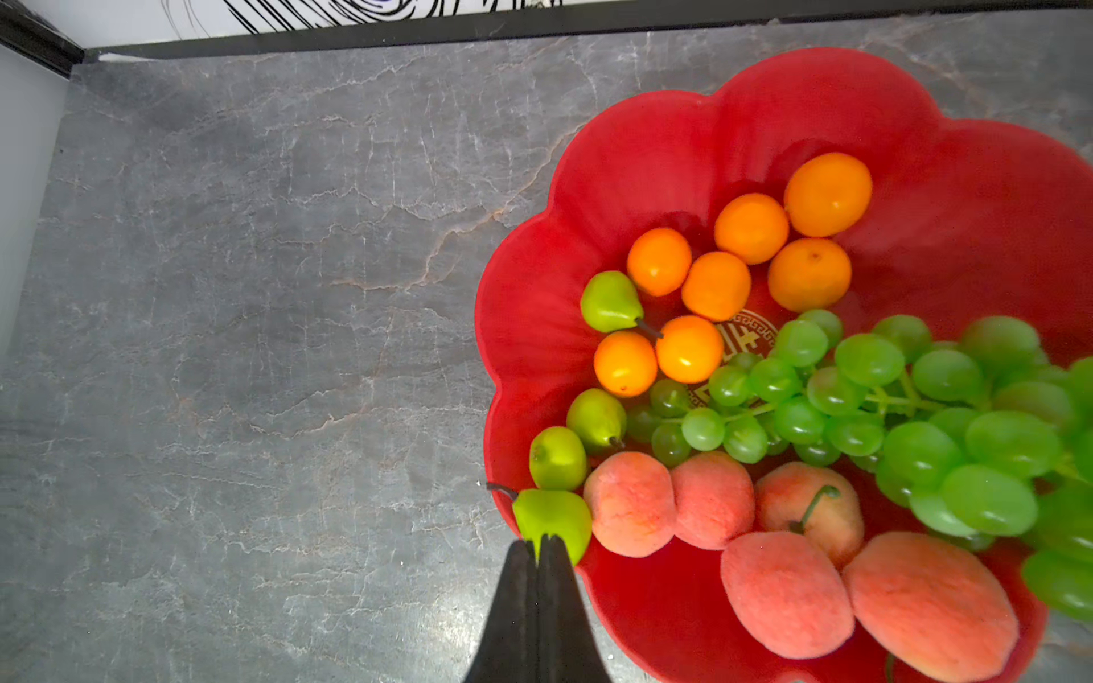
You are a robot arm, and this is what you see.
As the crow flies, the fruit bowl at (969, 240) to the green pear at (598, 414) is 170 millimeters.
Edge to edge, the green pear at (598, 414) spans 31 millimeters.
